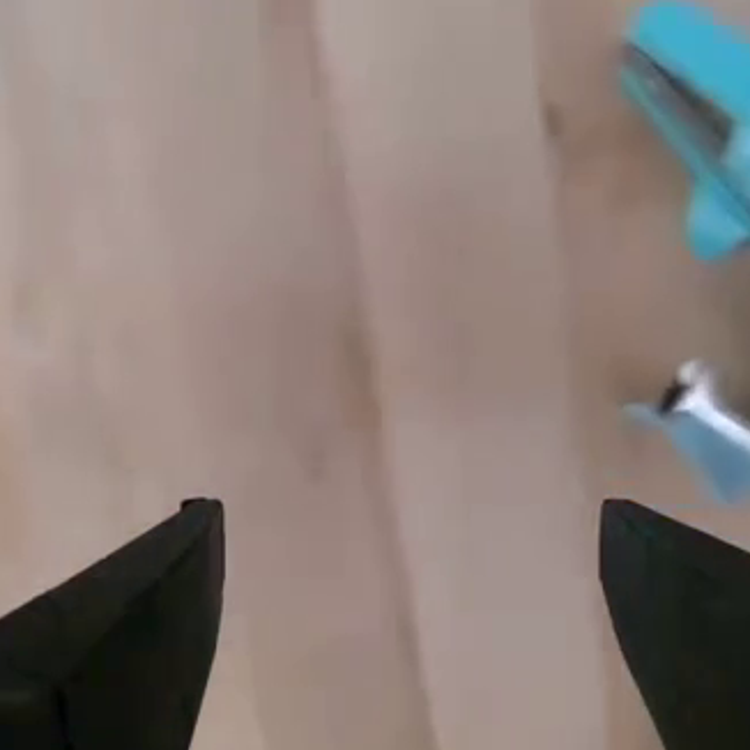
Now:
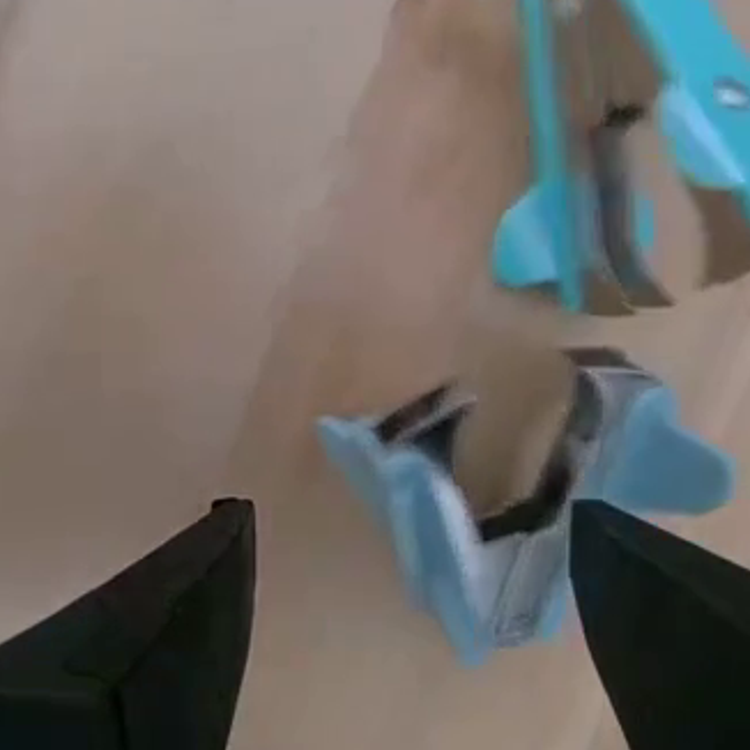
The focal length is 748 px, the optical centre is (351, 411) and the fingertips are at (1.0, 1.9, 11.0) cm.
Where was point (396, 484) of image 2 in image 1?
[681, 436]
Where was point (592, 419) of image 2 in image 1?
out of view
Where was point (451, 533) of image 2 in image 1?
[743, 445]
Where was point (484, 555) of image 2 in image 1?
out of view
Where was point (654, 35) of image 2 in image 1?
[710, 95]
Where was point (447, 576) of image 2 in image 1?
out of view
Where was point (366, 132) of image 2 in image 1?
[565, 216]
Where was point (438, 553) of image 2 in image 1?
[736, 463]
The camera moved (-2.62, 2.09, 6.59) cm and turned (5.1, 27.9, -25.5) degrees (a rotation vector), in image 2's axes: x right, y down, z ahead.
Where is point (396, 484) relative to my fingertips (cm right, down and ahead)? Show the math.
Same point in image 1: (681, 436)
Lens distortion: small
Without the rotation = (681, 436) rotated by (-5.1, -27.9, 25.5) degrees = (256, 551)
Shift in x = 256 - 396 = -140 px
Pixels from centre = 256 - 351 = -95 px
Depth = (focal length * move right - pixels from centre * move ahead) / shift = (748 * (-2.62) - (-95) * 6.59) / (-140) = (-1959.76 - (-626.05)) / (-140) = -1333.71 / (-140) = 9.5 cm
Right of the camera = (x - centre x) * depth / focal length = (396 - 351) * 9.5 / 748 = 0.6 cm
Down from the camera = (y - centre y) * depth / focal length = (484 - 411) * 9.5 / 748 = 0.9 cm
Offset = (right, down, depth) - fingertips = (0.6, 0.9, 9.5) - (1.0, 1.9, 11.0) = (-0.4, -1.0, -1.5) cm
Between the fingers? maybe
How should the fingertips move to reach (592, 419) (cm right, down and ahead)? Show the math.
Same point in image 1: out of view, so can't triangulate
Depth by eye: about 10.9 cm
Right of the camera = (x - centre x) * depth / focal length = (592 - 351) * 10.9 / 748 = 3.5 cm
Down from the camera = (y - centre y) * depth / focal length = (419 - 411) * 10.9 / 748 = 0.1 cm
Offset = (right, down, depth) - fingertips = (3.5, 0.1, 10.9) - (1.0, 1.9, 11.0) = (2.5, -1.8, -0.1) cm
Between the fingers? maybe
